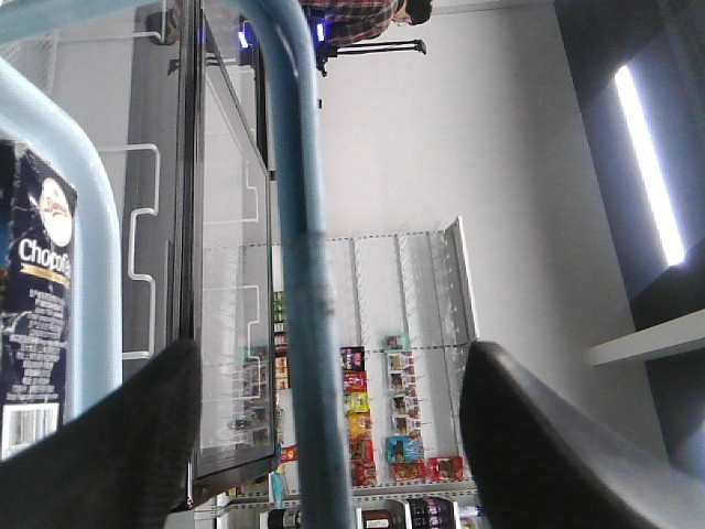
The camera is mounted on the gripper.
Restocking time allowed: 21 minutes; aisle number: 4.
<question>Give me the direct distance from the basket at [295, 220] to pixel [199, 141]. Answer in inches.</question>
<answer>38.7 in</answer>
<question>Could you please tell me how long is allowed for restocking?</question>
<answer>21 minutes</answer>
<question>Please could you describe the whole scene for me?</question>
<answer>A light blue plastic frame and a dark box with white lettering are close to the camera on the left, and two blurry dark gripper fingers show near the bottom. Behind them are pale display shelves with colourful packets and a clear-fronted cabinet. A bright strip light shines on the right, and part of a person in a checked shirt is visible at the top.</answer>
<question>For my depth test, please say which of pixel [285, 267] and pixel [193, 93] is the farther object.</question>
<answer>Pixel [193, 93]</answer>
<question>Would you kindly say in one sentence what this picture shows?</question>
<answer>It shows a close view of light blue plastic curves and a dark printed box, with shelves of colourful packaged goods behind them.</answer>
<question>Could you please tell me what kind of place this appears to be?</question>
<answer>A shop or shop-like room</answer>
